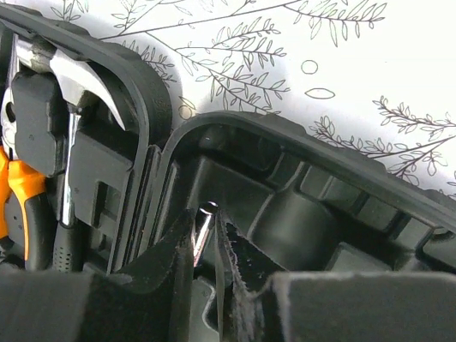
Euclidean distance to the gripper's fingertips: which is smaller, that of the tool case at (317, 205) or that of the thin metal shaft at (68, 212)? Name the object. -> the tool case
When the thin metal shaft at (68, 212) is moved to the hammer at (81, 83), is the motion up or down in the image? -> up
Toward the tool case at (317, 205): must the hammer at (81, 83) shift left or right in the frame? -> right
